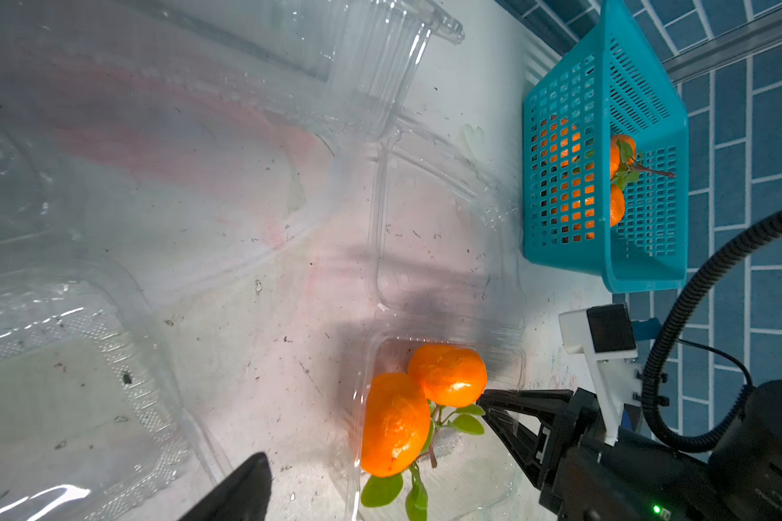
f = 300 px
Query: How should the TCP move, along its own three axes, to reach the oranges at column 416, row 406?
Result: 0.1 cm left; 7.1 cm down; 8.1 cm forward
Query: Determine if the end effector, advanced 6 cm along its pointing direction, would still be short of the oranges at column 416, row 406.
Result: Yes
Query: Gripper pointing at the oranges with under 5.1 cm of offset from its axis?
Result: No
